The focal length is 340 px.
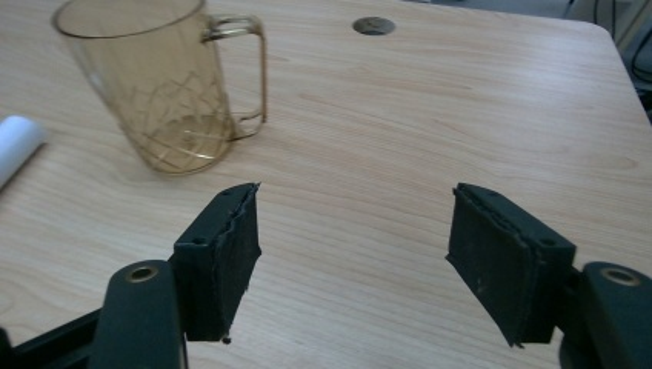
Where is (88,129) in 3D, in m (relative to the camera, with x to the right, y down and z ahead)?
(-0.192, -0.044, 0.269)

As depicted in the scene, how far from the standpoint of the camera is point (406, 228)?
0.202 meters

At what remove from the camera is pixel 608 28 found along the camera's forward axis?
1229mm

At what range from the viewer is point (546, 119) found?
0.268m

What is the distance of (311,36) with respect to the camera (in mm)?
368

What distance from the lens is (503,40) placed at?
0.356 metres

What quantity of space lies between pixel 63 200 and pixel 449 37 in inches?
14.96

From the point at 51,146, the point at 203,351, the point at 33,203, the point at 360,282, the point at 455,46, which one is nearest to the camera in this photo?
the point at 203,351

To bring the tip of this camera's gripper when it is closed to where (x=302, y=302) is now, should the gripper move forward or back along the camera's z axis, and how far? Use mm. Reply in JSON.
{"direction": "forward", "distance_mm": 61}

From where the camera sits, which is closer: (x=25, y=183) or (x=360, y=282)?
(x=360, y=282)

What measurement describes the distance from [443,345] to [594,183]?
0.160m

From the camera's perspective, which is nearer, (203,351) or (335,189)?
(203,351)

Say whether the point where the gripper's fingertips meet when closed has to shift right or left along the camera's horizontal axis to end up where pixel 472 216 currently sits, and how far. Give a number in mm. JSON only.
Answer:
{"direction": "right", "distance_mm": 30}

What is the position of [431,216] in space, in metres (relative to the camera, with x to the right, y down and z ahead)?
(0.066, 0.020, 0.207)

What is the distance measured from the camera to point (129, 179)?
0.233 meters

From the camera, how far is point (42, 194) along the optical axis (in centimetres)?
22.5

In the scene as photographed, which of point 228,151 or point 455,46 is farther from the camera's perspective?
point 455,46

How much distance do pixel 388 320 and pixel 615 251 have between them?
0.457 feet

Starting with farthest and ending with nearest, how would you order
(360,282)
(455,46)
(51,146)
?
(455,46) → (51,146) → (360,282)

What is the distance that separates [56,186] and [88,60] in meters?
0.114

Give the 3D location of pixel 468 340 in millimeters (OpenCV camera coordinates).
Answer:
(69, 75, 159)

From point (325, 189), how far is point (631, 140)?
234mm

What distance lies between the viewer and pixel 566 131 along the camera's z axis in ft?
0.845

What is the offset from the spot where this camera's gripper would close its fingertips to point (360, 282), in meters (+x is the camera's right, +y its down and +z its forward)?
(0.010, 0.046, 0.068)

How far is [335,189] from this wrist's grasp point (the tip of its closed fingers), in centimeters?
11.1

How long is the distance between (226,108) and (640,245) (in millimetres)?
267

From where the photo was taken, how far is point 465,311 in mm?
169
